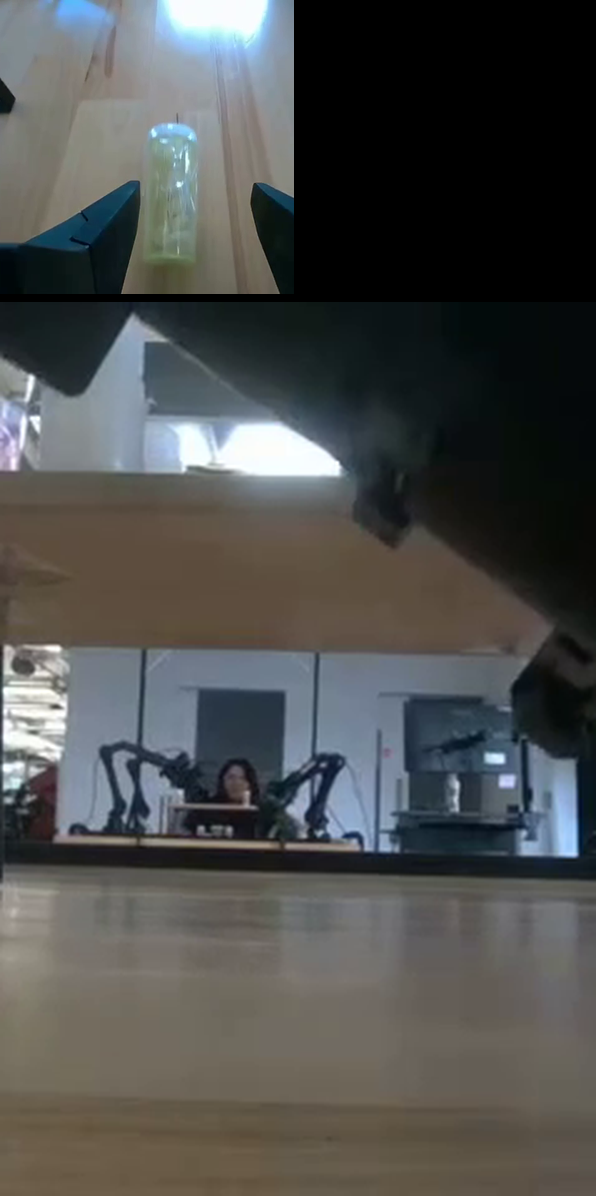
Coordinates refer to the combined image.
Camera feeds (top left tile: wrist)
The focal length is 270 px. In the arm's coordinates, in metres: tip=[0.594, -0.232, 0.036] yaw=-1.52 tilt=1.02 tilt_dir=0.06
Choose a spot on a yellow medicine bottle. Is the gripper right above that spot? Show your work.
Yellow medicine bottle: at (172, 192)
Spot straight below the gripper: (195, 220)
Offset right in the image ≈ -0.011 m
Offset up in the image ≈ 0.013 m
Image right, in the arm's axes = (cos(yaw), sin(yaw)) = (cos(-1.52), sin(-1.52)) = (0.051, -0.999)
Image up, in the arm's axes = (-sin(yaw), cos(yaw)) = (0.999, 0.051)
Move = offset right × image right + offset up × image up = -0.011 × (0.051, -0.999) + 0.013 × (0.999, 0.051) = (0.012, 0.012) m
Target = tip + move = (0.594, -0.232) + (0.012, 0.012) = (0.606, -0.220) m
Distance to move = √(0.012² + 0.012²) = 0.017 m
Lined up (within 0.02 m)? 0.017 < 0.02, so yes
